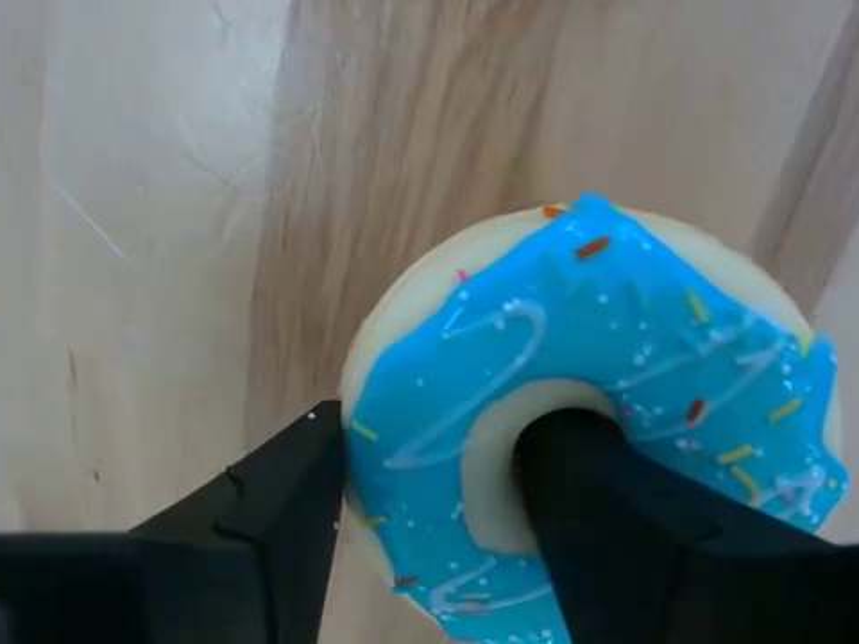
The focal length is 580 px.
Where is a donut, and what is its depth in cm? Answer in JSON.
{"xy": [580, 305], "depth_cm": 7.5}
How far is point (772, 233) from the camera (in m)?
0.100
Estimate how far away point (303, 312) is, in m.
0.112
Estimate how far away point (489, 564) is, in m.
0.089
